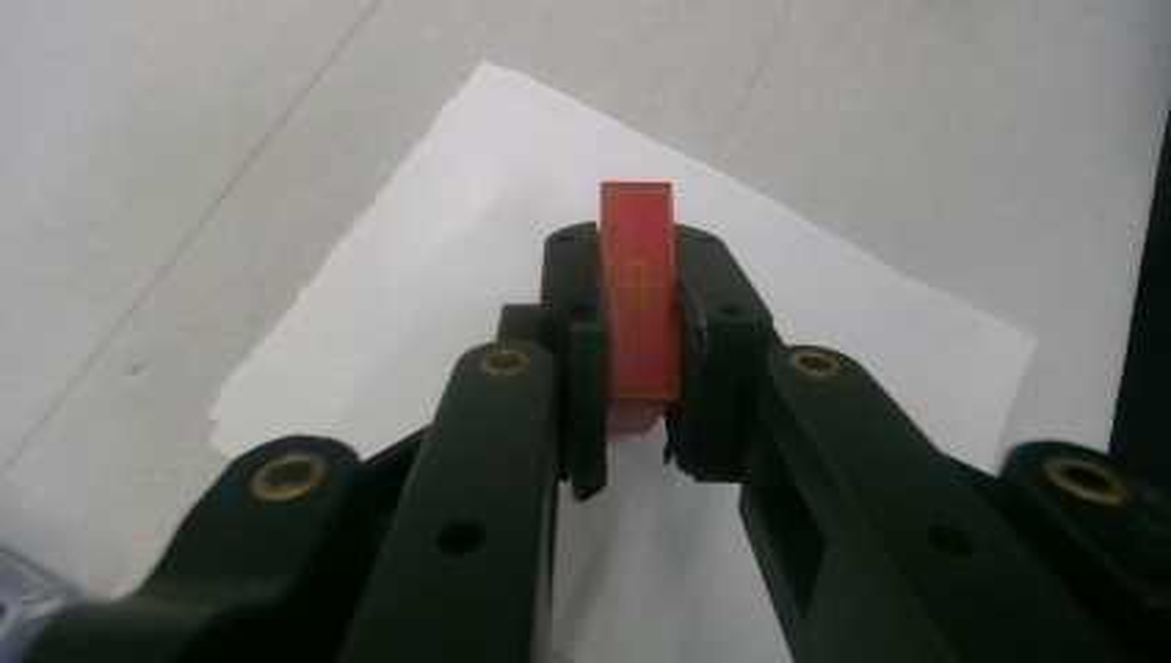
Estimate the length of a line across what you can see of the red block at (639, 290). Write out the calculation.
Actual span ≈ 4.4 cm
Edges: (636, 182), (645, 431)
Span in the image = √((645 - 636)² + (431 - 182)²) = 249 px
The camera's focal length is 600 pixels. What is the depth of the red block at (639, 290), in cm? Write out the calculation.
Distance from the camera = focal length × actual span / span in the image = 600 × 4.4 / 249 = 10.6 cm
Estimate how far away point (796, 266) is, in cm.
13.8
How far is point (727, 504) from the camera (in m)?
0.121
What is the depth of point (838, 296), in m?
0.137
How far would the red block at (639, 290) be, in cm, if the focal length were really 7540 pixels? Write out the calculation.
Distance from the camera = focal length × actual span / span in the image = 7540 × 4.4 / 249 = 133.2 cm
